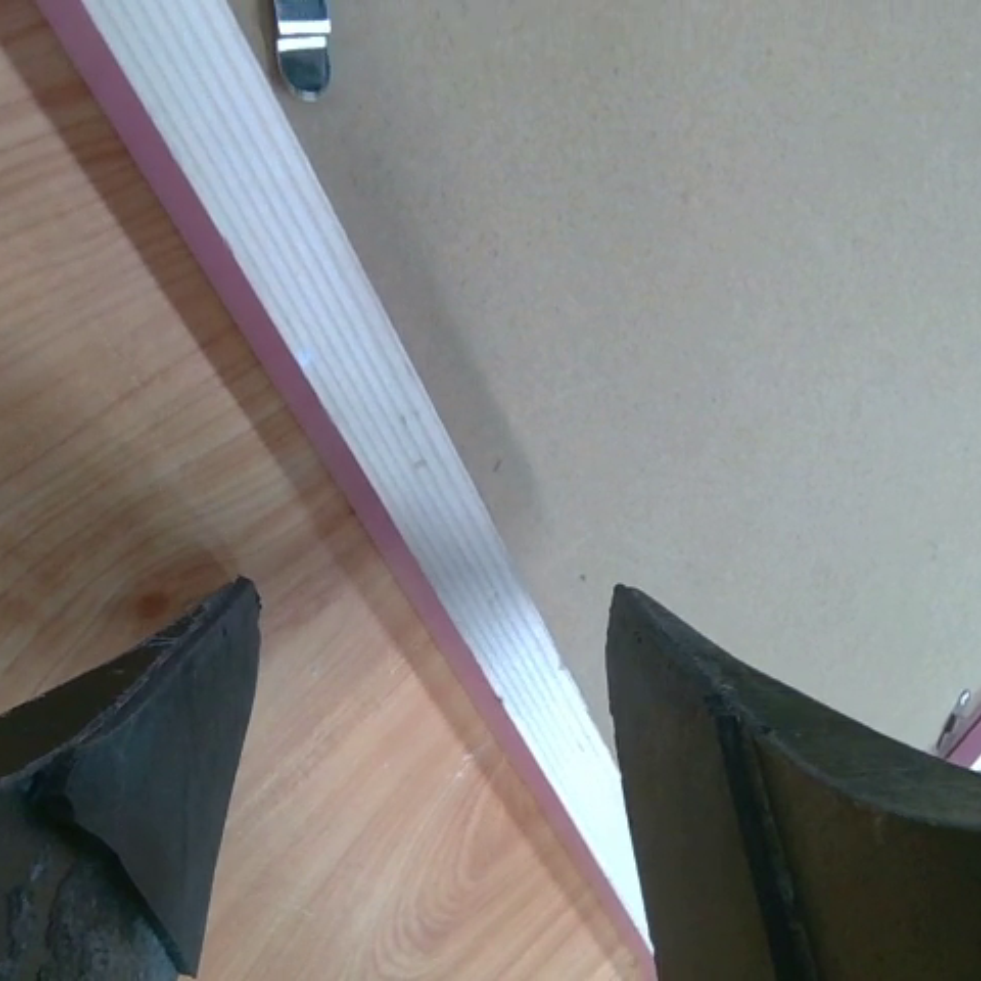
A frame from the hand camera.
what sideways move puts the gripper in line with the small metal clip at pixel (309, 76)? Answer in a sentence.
The lateral move that lines the hand up with the small metal clip at pixel (309, 76) is 1.7 centimeters left.
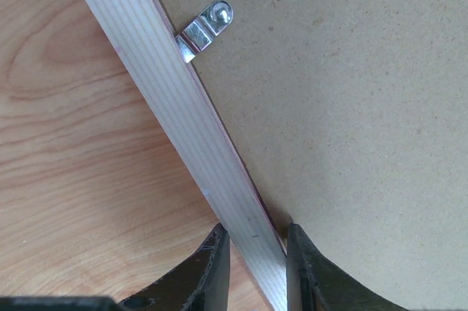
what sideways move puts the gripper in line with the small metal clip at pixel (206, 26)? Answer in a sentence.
The lateral move that lines the hand up with the small metal clip at pixel (206, 26) is 1.5 centimeters left.
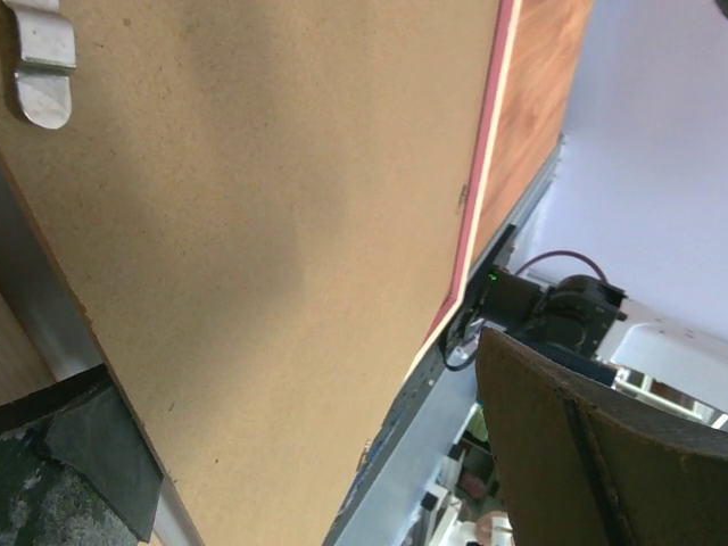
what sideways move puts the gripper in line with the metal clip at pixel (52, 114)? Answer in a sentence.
The lateral move that lines the hand up with the metal clip at pixel (52, 114) is 5.1 centimeters left.
